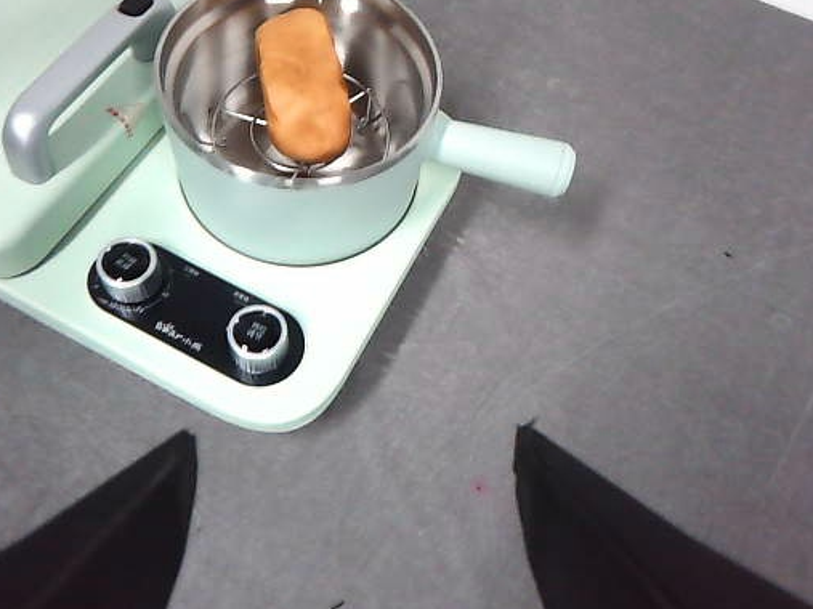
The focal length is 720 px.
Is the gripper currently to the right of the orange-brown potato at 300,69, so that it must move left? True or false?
true
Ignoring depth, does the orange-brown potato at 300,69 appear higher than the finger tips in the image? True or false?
True.
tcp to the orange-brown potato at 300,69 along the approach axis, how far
About 304mm, forward only.
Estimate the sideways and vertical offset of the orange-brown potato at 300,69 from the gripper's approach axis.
Move the gripper 29mm left and 36mm up.
